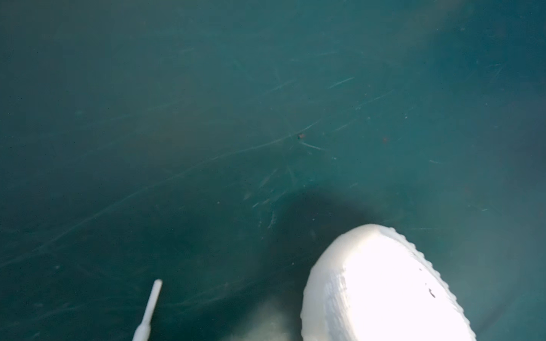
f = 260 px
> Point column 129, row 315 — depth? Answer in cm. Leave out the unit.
10.2
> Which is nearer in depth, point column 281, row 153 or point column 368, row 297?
point column 368, row 297
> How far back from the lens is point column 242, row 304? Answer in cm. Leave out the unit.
11.5
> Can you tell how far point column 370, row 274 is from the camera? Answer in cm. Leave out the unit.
11.1
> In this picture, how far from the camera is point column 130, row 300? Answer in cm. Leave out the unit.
10.3
